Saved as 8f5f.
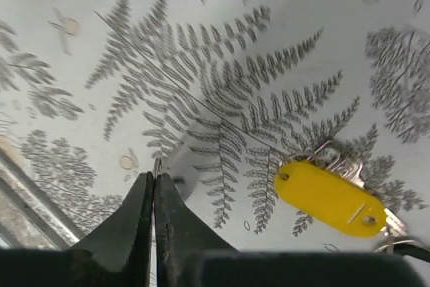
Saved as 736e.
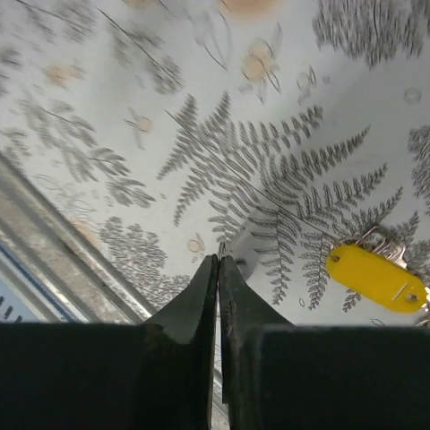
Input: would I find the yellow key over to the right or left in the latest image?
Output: Right.
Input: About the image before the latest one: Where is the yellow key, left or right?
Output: Right.
